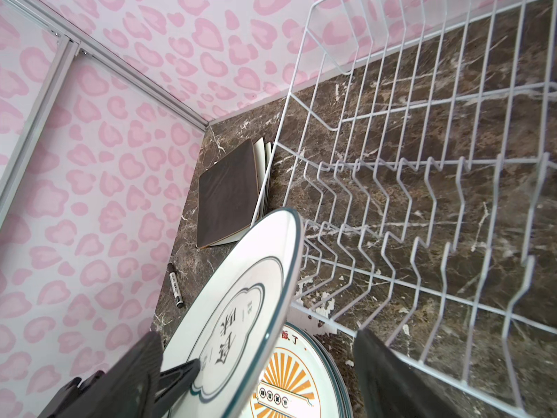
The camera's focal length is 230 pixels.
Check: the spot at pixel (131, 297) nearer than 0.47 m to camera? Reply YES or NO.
NO
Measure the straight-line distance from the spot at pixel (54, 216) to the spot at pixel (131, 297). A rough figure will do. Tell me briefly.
Estimated: 0.30 m.
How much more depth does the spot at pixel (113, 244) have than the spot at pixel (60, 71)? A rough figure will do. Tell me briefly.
It's 0.12 m farther away.
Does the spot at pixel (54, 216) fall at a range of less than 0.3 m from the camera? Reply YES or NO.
NO
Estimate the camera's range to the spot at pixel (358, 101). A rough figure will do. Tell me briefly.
Around 0.43 m.
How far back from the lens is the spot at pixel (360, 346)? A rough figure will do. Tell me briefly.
0.09 m or so.
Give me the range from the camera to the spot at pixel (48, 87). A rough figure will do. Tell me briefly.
The depth is 0.49 m.
